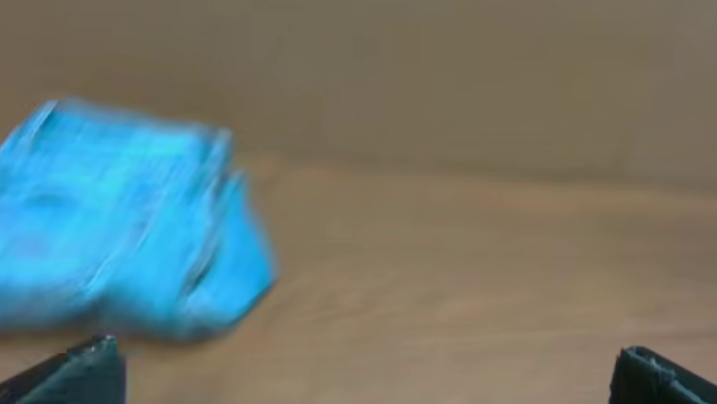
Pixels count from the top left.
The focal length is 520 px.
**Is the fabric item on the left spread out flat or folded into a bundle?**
The fabric item appears to be folded into a bundle.

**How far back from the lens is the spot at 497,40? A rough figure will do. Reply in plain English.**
I'd estimate 568 mm.

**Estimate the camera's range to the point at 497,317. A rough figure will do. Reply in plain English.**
The point at 497,317 sits about 401 mm away.

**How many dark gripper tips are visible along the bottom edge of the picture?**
Two dark gripper tips are visible.

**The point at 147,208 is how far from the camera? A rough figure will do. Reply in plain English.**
The depth is 403 mm.

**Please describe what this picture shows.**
The picture shows a blurry, bright blue bundle of what appears to be fabric resting on a brown surface before a plain brownish backdrop, with dark gripper tips at the lower corners.

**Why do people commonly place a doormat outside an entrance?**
People place a doormat there so that visitors can wipe dirt and moisture from their shoes before entering.

